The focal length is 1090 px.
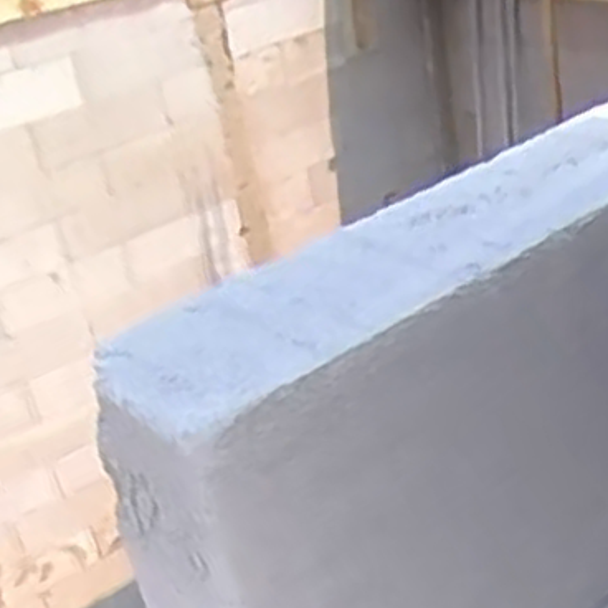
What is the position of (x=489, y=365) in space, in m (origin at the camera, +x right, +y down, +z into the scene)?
(0.067, 0.022, 0.392)

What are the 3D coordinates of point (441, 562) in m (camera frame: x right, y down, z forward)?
(0.052, 0.098, 0.407)

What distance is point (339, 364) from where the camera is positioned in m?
0.341

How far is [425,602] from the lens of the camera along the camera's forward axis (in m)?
0.407

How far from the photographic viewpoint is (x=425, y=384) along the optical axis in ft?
1.222

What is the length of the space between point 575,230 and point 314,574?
15.6cm

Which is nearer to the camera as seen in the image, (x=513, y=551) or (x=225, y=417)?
(x=225, y=417)

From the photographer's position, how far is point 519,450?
0.419 metres

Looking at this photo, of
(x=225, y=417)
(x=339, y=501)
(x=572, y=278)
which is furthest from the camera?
(x=572, y=278)

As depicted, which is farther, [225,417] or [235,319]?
[235,319]

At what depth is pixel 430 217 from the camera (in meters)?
0.423

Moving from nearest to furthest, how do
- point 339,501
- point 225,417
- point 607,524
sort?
1. point 225,417
2. point 339,501
3. point 607,524

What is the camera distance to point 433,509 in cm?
39.6

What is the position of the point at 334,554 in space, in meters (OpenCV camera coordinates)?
(0.010, 0.085, 0.367)

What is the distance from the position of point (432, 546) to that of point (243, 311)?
0.113m

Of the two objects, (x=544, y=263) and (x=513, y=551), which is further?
(x=513, y=551)

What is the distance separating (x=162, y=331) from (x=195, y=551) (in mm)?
74

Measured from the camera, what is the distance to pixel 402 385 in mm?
365

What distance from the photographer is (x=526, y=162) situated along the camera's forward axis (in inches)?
18.01

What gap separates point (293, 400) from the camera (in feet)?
1.091

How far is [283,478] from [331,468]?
2.0 centimetres

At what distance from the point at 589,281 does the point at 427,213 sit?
68mm
